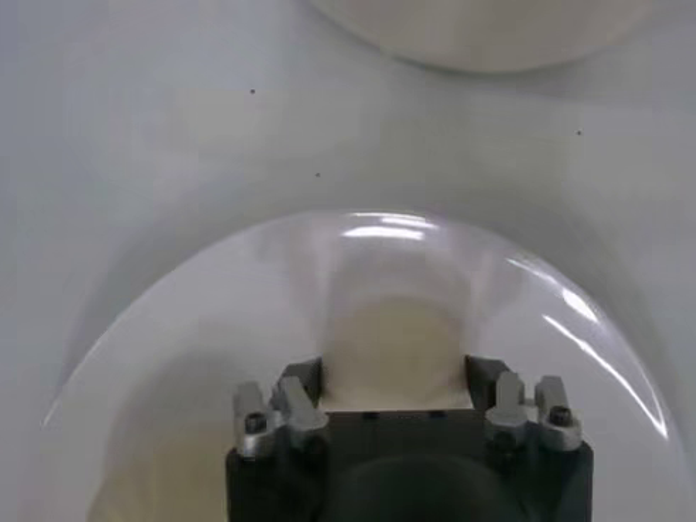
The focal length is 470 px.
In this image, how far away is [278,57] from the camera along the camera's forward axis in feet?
0.897

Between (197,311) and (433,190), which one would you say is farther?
(433,190)

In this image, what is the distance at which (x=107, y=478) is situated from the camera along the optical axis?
0.226 meters

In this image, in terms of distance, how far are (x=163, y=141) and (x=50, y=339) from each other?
0.120m

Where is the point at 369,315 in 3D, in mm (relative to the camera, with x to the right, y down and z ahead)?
(11, 28, 236)

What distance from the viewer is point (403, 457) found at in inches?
5.29

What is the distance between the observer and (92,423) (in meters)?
0.226

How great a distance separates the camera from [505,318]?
241mm

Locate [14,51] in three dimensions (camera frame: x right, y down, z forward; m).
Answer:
(-0.184, -0.116, 0.273)

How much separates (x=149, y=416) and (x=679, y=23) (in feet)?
1.248

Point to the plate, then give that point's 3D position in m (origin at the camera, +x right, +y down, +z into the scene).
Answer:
(180, 383), at (-0.082, 0.061, 0.236)

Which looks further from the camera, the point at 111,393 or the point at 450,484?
the point at 111,393

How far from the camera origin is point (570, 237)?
259 millimetres

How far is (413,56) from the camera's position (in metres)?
0.269

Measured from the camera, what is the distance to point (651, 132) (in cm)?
26.7

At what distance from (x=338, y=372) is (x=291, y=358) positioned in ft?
0.085

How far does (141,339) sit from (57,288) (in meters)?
0.065

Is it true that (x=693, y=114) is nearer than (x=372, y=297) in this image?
No
